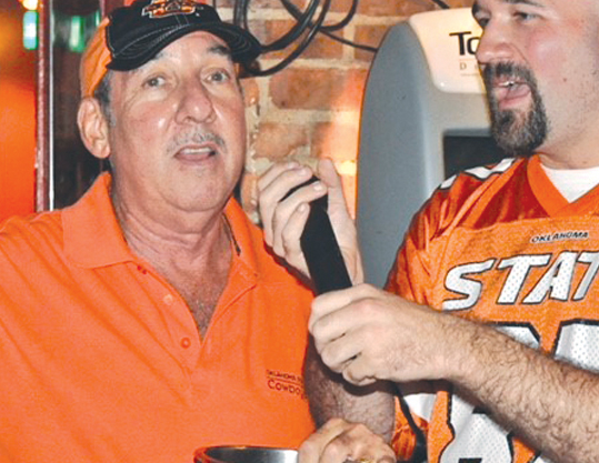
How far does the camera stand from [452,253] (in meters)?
2.17

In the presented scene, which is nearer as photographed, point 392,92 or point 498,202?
point 498,202

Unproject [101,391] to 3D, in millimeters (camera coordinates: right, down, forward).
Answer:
(-308, 249, 2111)

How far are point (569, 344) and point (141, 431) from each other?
664mm

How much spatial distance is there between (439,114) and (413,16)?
0.74 ft

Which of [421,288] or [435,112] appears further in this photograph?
[435,112]

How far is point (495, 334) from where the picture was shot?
1852mm

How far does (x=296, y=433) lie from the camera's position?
7.25 feet

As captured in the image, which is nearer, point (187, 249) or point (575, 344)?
point (575, 344)

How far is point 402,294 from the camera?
7.28 feet

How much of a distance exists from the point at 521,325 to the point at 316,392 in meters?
0.36

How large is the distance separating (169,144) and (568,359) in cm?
76

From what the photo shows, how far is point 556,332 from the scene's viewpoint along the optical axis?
1997 mm

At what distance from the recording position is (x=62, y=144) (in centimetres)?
305

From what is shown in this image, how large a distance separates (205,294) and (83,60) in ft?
1.62

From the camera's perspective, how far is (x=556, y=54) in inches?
84.7

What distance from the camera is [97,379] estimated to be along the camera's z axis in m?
2.12

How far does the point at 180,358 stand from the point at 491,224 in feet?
1.77

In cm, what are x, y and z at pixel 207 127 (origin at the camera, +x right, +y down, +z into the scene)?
(-16, -18, 228)

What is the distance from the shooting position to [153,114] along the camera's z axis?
90.3 inches

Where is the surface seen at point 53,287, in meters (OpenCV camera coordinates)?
(-0.40, 0.09, 2.18)
